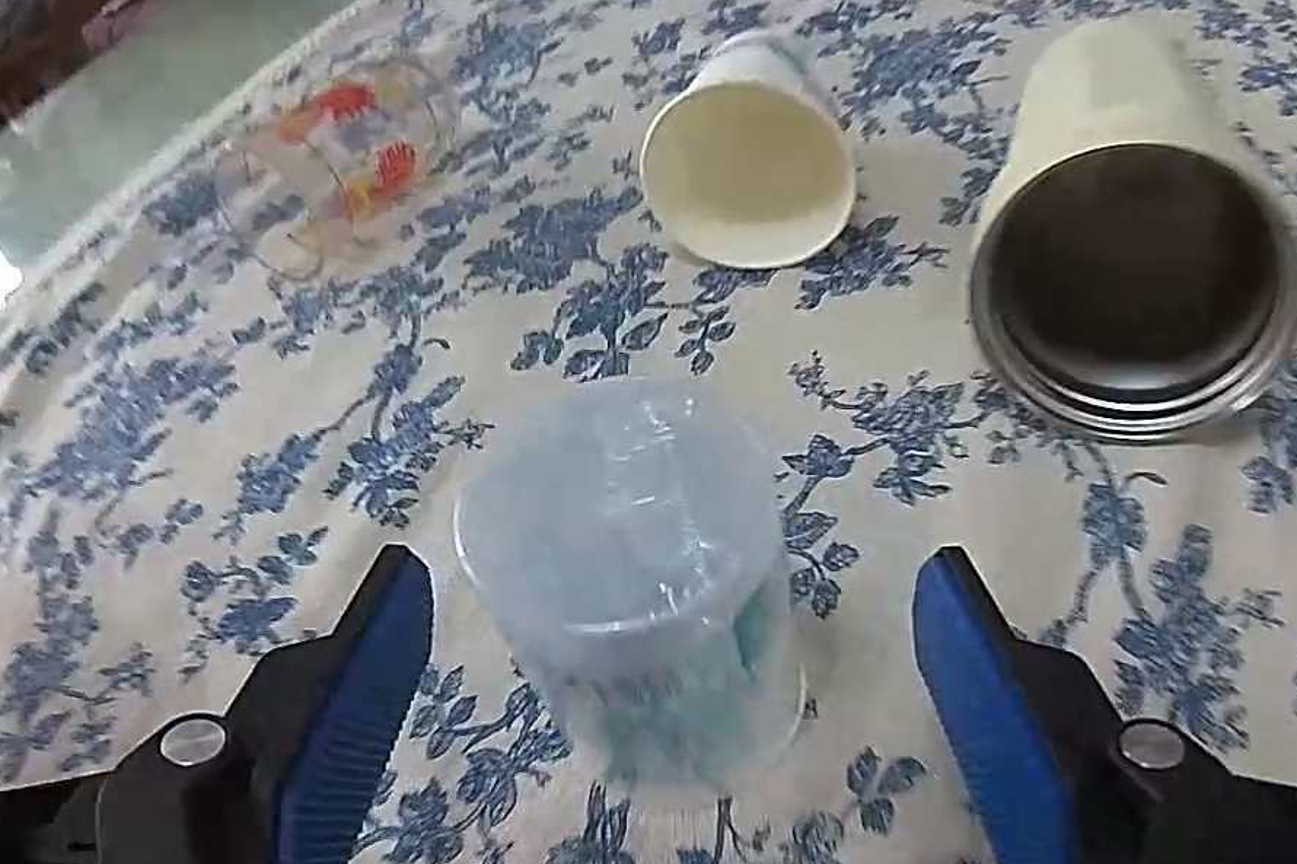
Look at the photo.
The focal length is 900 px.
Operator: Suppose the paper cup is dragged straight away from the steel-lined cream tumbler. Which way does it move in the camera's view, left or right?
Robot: left
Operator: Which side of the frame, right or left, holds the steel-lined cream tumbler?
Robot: right
